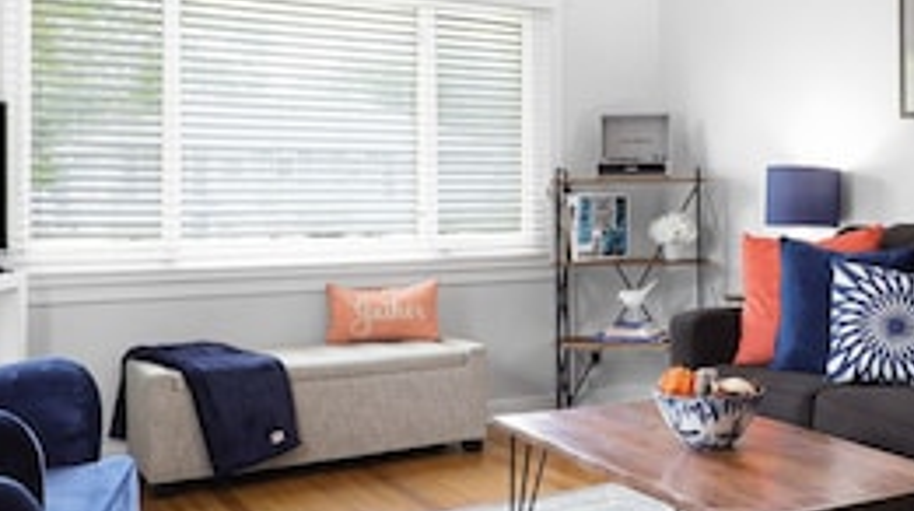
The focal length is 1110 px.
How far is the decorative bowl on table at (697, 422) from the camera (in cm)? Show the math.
Opposite edges: (658, 411), (753, 411)
Physical span ≈ 23.0 cm
Apparent span = 753 − 658 = 95 px
Depth = focal length × physical span ÷ apparent span = 1110 × 23.0 ÷ 95 = 268.7 cm
